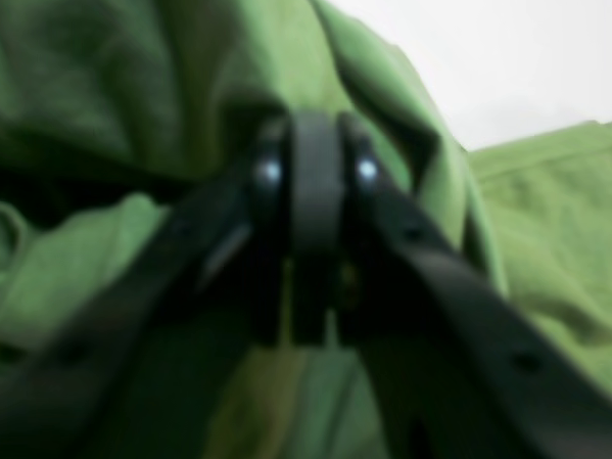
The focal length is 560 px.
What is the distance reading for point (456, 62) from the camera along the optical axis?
27.1 centimetres

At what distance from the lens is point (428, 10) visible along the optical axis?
270 mm

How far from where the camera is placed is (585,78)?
321 mm

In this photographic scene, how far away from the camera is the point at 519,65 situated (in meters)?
0.293

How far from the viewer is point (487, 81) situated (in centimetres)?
28.0

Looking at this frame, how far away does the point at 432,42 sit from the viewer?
26.6cm

